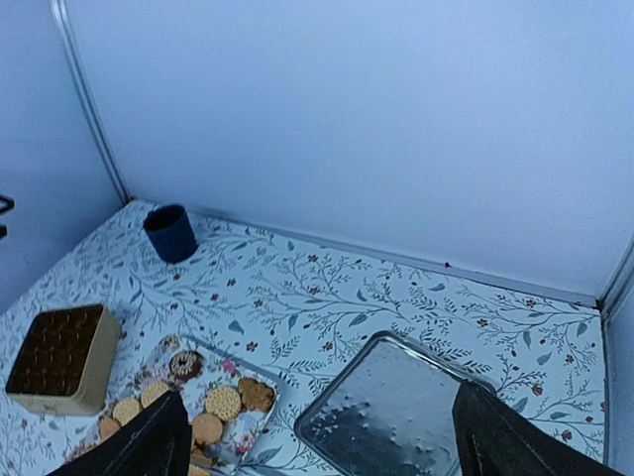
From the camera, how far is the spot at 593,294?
17.0 inches
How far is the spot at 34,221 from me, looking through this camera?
25.8 inches
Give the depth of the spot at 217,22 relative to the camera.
17.9 inches
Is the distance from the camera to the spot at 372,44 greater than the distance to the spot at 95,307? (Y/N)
N
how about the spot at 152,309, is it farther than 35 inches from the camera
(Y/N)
N
